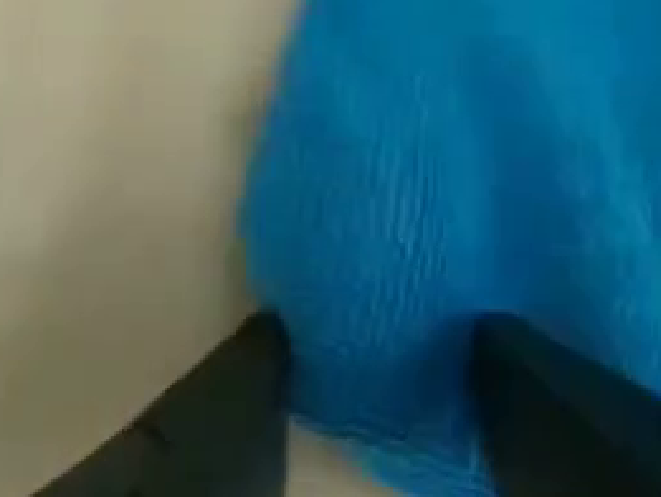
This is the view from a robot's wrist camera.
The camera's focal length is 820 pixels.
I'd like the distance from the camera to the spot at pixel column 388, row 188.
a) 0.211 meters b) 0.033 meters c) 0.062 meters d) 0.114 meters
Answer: d)
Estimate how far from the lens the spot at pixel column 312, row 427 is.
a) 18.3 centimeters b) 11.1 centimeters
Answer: b)
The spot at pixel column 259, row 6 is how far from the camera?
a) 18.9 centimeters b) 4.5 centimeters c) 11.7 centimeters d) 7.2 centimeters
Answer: c)
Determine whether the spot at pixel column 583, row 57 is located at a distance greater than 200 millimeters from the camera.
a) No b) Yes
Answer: a)
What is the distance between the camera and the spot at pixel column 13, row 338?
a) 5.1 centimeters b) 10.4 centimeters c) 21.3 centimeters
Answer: b)
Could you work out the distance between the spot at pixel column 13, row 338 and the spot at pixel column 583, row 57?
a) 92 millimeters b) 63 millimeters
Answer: a)
